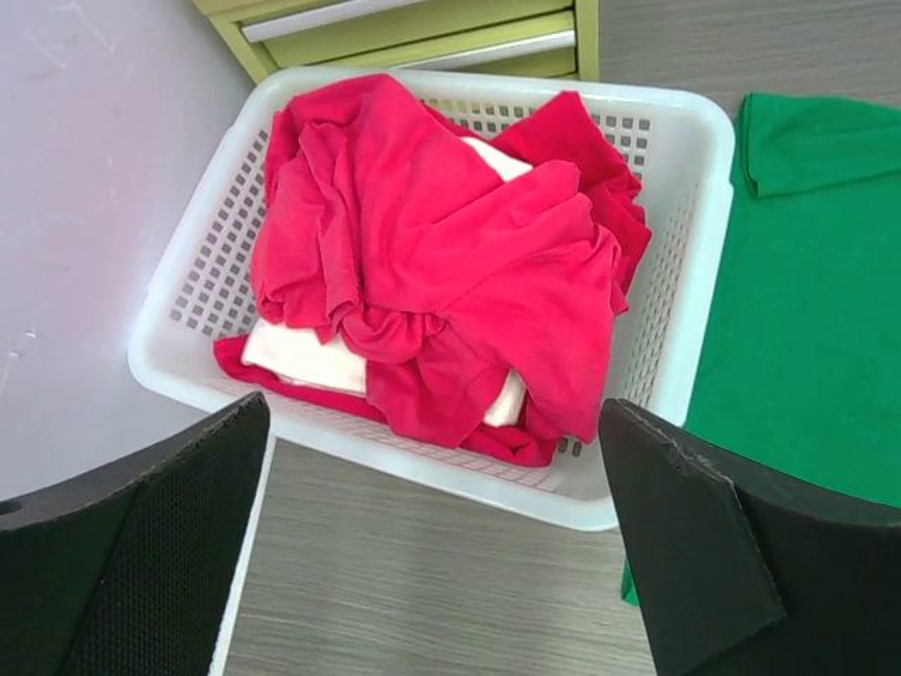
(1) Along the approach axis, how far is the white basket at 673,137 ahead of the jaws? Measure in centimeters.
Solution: 23.4 centimeters
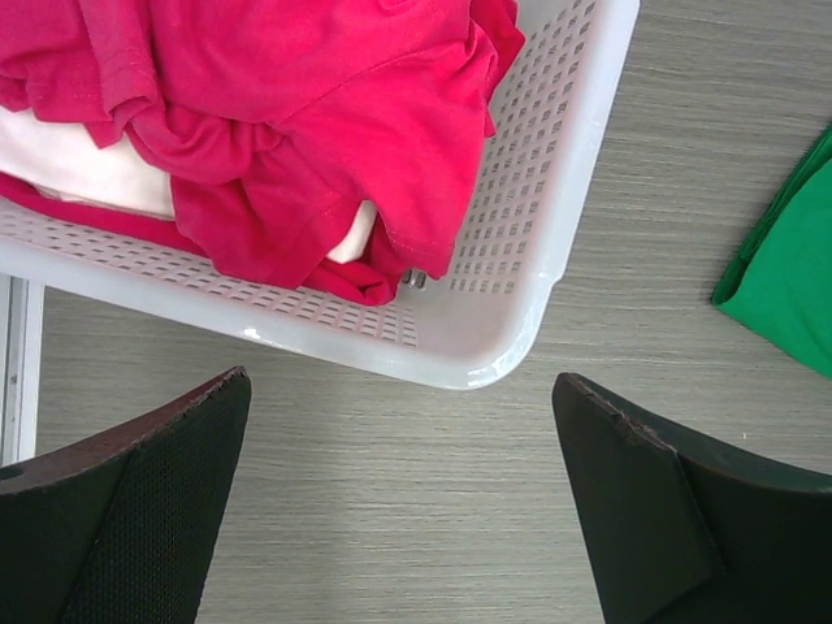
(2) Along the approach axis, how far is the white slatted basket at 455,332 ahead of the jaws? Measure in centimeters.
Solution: 7.8 centimeters
